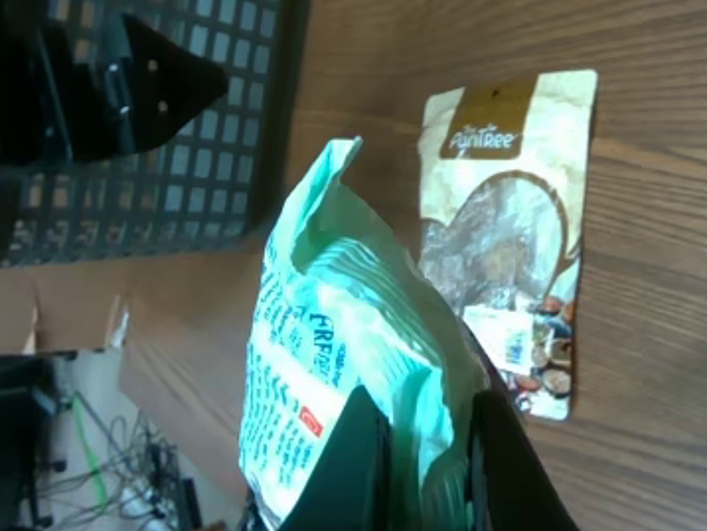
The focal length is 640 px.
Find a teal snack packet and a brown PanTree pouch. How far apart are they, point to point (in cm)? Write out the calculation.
Teal snack packet: pixel (358, 326), depth ≈ 9.5 cm
Brown PanTree pouch: pixel (502, 149), depth ≈ 44.5 cm
Difference in the image plane ≈ 6.9 cm
Depth difference = 44.5 - 9.5 = 35.0 cm
Total distance = √(difference in the image plane² + depth difference²) = √(6.9² + 35.0²) = 35.7 cm
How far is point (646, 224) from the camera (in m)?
0.39
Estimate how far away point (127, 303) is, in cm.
92.4
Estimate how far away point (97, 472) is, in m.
3.06
